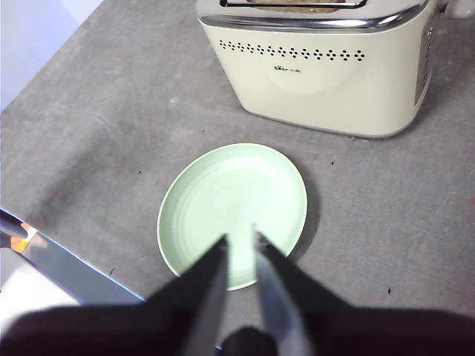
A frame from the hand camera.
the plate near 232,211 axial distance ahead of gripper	0.273 metres
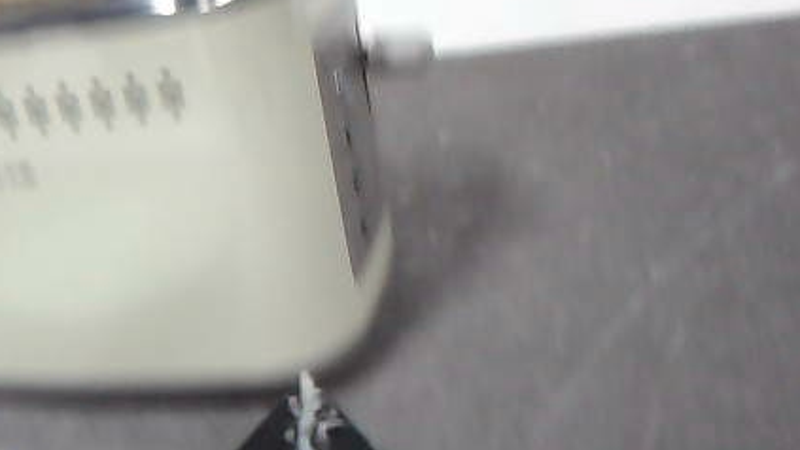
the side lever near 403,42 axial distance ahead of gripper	0.271 metres
